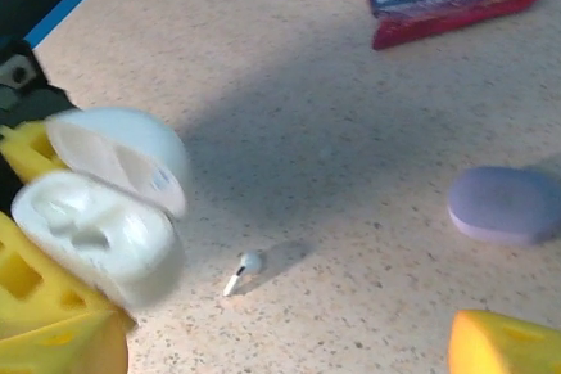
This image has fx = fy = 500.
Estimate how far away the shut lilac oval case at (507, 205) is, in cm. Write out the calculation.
Physical size: about 4.3 cm
Opposite edges: (504, 244), (510, 167)
Size in pixels = sqrt((510 - 504)^2 + (244 - 167)^2) = 77 px
Depth = focal length * physical size / size in pixels = 500 * 4.3 / 77 = 27.9 cm
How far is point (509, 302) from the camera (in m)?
0.27
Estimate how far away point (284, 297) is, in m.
0.32
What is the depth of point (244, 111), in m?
0.43
